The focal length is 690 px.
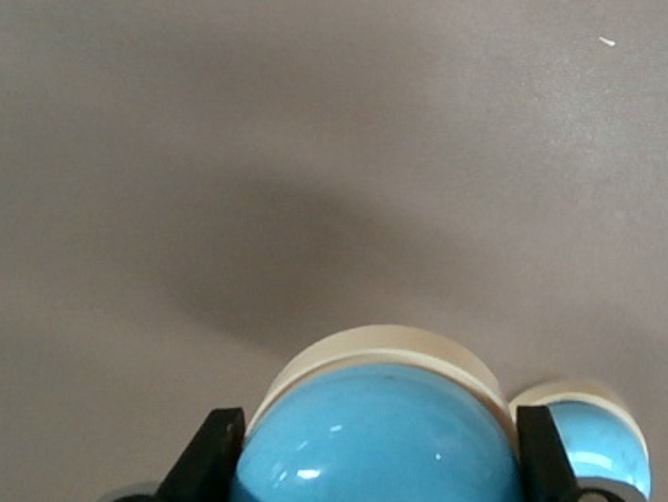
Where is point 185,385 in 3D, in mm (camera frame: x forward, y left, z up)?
(303, 61, -55)

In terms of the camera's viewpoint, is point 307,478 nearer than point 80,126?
Yes

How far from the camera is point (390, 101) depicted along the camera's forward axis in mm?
263

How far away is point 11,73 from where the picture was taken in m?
0.281

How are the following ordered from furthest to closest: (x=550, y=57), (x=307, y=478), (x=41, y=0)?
(x=41, y=0)
(x=550, y=57)
(x=307, y=478)

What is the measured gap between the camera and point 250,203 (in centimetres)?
28.0

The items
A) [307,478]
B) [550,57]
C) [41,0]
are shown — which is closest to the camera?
[307,478]

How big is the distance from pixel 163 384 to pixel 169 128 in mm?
107

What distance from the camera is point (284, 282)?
286 millimetres

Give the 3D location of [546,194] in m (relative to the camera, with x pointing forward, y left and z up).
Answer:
(0.262, -0.084, 0.022)

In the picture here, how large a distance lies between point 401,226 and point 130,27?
0.429ft

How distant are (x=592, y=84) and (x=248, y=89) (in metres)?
0.134

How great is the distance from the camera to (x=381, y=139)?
0.875ft

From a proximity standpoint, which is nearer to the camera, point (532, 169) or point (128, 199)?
point (532, 169)

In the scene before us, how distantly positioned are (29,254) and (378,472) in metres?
0.222

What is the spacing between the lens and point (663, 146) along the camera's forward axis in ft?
0.824

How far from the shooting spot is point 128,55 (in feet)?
0.896

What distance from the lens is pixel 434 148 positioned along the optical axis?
0.868ft

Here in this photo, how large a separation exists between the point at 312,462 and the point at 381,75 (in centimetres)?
17.2

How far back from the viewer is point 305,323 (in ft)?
0.948

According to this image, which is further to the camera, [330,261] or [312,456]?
[330,261]

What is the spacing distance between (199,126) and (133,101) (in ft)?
0.090

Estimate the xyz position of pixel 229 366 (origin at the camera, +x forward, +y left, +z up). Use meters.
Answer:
(0.298, 0.042, -0.047)
